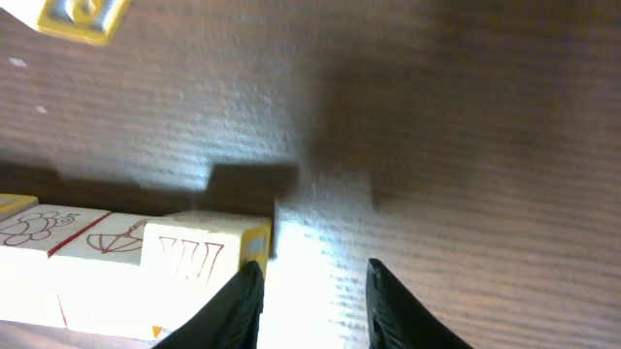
whats the distance to the red line drawing at pixel (33, 227) from the gripper fingers
A. 34.1 cm
B. 14.9 cm
C. 9.9 cm
D. 22.6 cm
Answer: C. 9.9 cm
Is the brown drawing at pixel (190, 256) within a radius of 7 cm around the gripper fingertips?
A. No
B. Yes
Answer: B. Yes
